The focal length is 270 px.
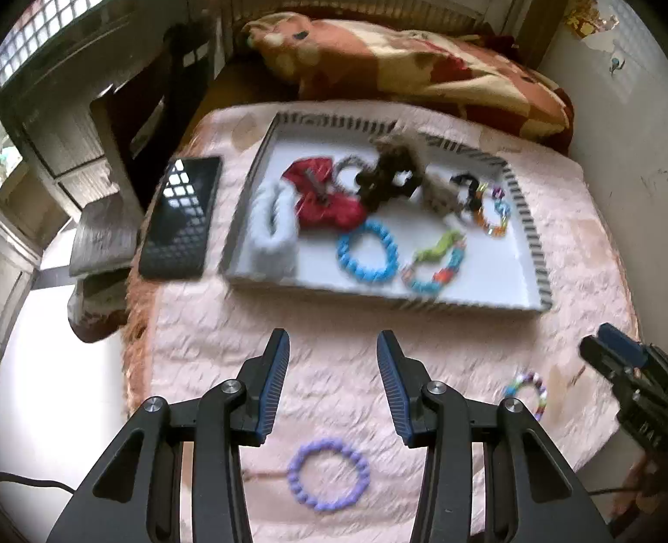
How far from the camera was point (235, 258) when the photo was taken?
225 mm

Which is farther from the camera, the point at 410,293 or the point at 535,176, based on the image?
the point at 535,176

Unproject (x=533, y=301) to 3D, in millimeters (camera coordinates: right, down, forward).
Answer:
(223, 32, 236)

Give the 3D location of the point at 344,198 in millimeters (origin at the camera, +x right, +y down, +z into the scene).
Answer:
(10, -72, 256)

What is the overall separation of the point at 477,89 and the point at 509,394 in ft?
1.407

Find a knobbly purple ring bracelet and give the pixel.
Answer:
(328, 475)

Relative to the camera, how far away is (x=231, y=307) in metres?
0.215

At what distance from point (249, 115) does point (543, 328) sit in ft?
1.511

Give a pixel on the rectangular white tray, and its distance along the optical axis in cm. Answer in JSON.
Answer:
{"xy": [487, 277], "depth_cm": 25.4}

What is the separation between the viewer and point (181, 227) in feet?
0.780

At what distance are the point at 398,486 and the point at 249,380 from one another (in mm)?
183

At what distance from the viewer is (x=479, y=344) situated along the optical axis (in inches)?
8.85

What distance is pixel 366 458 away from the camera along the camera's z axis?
17.6 centimetres

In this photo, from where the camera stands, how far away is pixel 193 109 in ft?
1.768

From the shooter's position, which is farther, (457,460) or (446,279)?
(446,279)

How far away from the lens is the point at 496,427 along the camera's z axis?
6.2 cm

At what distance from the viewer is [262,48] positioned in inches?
10.62

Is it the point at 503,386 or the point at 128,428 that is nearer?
the point at 128,428

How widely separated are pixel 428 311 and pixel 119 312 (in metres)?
0.802
